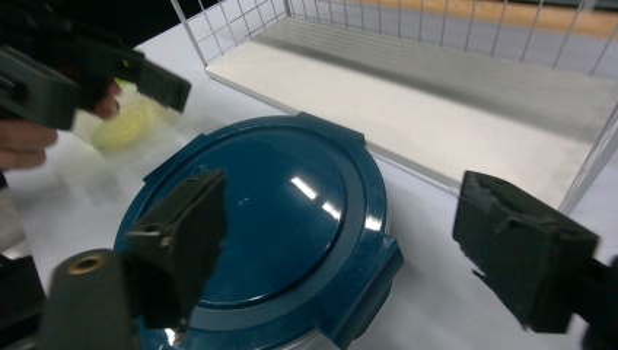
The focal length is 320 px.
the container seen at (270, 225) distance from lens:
6.2 inches
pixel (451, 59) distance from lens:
12.2 inches
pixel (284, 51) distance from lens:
15.4 inches
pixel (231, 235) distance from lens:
6.3 inches
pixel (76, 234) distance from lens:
10.7 inches
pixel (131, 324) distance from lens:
1.9 inches
